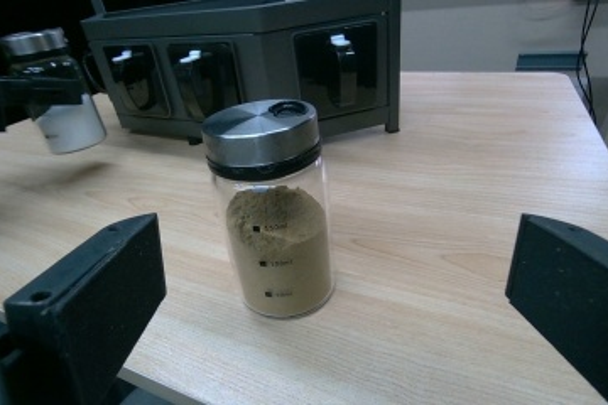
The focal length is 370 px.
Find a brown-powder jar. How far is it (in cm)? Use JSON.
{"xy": [274, 210], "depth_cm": 16.6}
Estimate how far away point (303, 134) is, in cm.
15.6
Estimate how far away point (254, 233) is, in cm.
17.2
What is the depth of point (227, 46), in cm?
33.4
